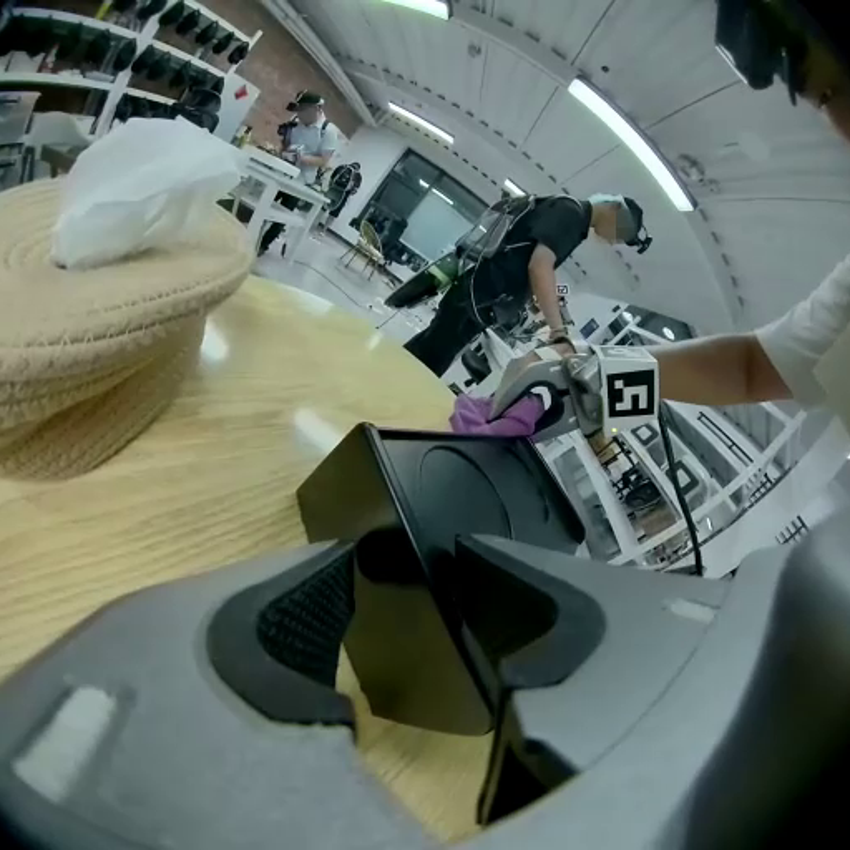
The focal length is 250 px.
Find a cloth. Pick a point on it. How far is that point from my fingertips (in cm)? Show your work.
Where the fingertips would meet: pixel (415, 535), depth: about 11.0 cm
Cloth: pixel (518, 420), depth: about 27.3 cm
Forward = object depth - fingertip depth = 27.3 - 11.0 = 16.3 cm
Right of the fingertips: about 13.1 cm
Down from the fingertips: about -5.2 cm
Distance = sqrt(forward^2 + right^2 + down^2) = sqrt(16.3^2 + 13.1^2 + (-5.2)^2) = 21.5 cm
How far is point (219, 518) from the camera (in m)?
0.107
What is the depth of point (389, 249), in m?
4.848
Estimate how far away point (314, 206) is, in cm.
137.7
